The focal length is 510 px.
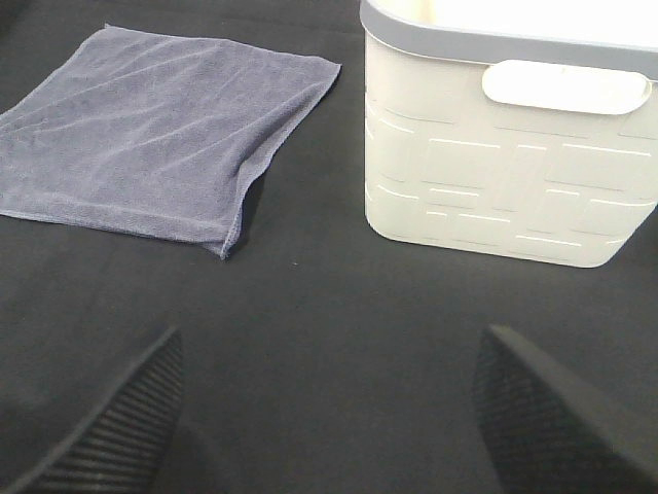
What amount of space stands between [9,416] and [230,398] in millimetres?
152

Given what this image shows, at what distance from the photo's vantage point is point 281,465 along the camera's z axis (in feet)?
1.120

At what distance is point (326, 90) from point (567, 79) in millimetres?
338

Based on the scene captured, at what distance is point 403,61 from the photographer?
1.022ft

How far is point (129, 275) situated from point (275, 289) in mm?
124

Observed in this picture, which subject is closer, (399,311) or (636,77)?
(636,77)

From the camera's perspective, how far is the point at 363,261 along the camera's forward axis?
44.5cm

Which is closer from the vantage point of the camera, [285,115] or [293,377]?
[293,377]

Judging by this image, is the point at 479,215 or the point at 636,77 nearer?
the point at 636,77

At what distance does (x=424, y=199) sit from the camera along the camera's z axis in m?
0.406

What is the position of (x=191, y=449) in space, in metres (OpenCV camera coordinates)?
(-0.092, 0.147, 0.347)

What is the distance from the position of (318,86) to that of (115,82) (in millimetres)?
235

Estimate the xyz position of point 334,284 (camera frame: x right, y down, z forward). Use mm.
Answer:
(4, 46, 430)

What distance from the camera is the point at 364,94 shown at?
0.596m

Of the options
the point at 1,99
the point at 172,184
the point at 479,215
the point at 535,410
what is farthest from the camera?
the point at 1,99

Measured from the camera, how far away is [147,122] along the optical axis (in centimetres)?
55.7

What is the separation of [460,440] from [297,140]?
0.329 meters

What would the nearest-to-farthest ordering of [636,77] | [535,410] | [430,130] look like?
[535,410] → [636,77] → [430,130]

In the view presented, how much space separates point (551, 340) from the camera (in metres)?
0.400

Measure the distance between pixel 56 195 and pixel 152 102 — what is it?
0.155 m

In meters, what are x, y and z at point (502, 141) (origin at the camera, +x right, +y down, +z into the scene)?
(0.115, -0.058, 0.345)

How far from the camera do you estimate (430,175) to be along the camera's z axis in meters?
0.383

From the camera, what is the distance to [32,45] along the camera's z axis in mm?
650
